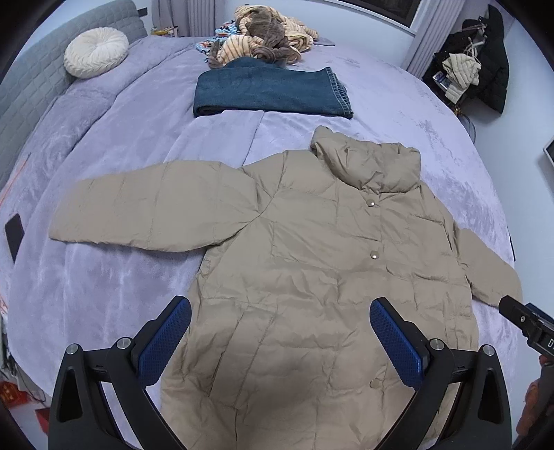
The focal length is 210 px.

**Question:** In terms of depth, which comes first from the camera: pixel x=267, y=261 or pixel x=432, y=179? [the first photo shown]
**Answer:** The nearer one is pixel x=267, y=261.

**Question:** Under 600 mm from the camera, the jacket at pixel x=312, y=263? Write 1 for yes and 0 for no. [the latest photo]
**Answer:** 1

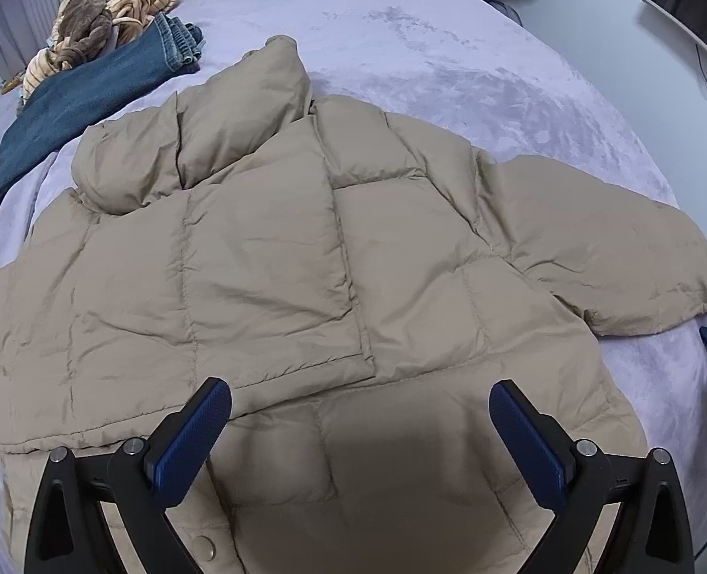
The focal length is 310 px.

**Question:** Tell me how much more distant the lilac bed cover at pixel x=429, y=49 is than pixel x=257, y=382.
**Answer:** It's 212 mm farther away.

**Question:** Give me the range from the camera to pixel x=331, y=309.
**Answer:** Roughly 163 mm.

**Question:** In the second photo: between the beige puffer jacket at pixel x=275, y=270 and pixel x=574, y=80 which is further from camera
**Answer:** The farther one is pixel x=574, y=80.

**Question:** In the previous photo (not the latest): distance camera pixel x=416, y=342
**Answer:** Pixel x=416, y=342 sits about 66 mm away.

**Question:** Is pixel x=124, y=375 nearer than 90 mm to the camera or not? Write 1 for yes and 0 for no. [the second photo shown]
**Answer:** 0

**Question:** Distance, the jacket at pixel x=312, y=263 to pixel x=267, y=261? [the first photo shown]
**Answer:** Estimated: 64 mm.

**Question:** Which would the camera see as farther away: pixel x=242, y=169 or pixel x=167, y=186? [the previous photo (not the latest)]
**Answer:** Pixel x=242, y=169 is deeper.

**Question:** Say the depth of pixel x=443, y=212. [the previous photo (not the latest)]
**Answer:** Somewhere near 373 mm.

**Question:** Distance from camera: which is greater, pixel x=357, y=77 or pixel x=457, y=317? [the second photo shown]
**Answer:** My answer is pixel x=357, y=77.

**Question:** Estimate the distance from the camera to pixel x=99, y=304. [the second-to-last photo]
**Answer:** Around 247 mm.

